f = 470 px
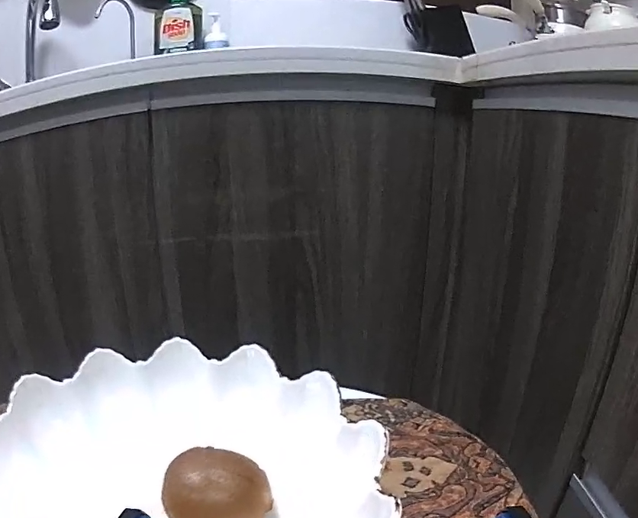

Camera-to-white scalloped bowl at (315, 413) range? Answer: approximately 288 millimeters
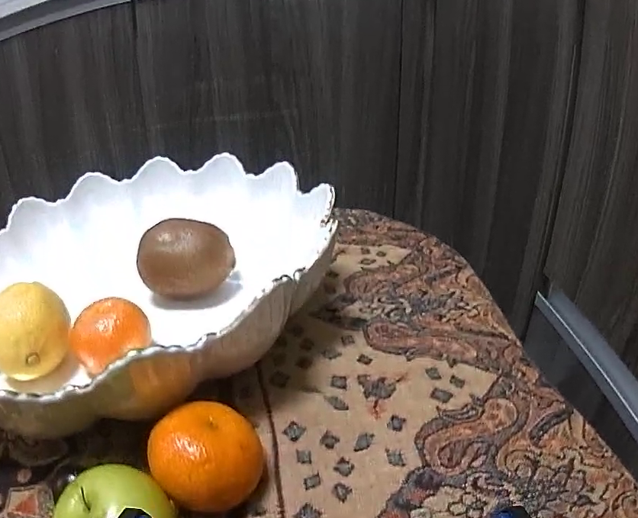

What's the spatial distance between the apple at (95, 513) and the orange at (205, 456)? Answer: approximately 46 millimeters
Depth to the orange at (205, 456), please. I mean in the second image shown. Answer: approximately 157 millimeters
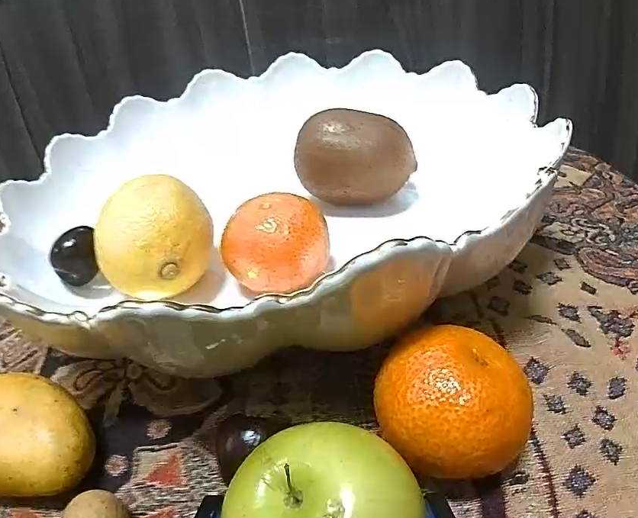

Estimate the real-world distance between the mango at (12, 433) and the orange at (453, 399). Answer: approximately 142 millimeters
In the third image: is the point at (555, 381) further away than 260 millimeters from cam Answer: no
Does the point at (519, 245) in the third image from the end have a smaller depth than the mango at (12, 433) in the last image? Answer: no
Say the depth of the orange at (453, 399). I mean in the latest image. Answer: approximately 111 millimeters
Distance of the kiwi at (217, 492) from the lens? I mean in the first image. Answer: approximately 222 millimeters
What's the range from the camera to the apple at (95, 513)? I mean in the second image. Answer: approximately 128 millimeters
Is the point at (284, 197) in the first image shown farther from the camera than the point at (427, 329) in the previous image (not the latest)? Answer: yes
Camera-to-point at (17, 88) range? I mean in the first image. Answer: approximately 553 millimeters
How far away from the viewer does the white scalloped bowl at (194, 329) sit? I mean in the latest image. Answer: approximately 113 millimeters
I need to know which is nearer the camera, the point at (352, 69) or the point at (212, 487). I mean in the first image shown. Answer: the point at (212, 487)
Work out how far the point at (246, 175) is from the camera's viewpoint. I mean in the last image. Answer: approximately 310 millimeters
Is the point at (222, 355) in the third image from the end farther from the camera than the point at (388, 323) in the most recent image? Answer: yes
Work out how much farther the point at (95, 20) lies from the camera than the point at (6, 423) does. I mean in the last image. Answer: approximately 472 millimeters
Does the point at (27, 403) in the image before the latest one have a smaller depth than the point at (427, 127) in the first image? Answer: yes
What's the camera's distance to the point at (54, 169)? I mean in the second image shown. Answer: approximately 703 millimeters
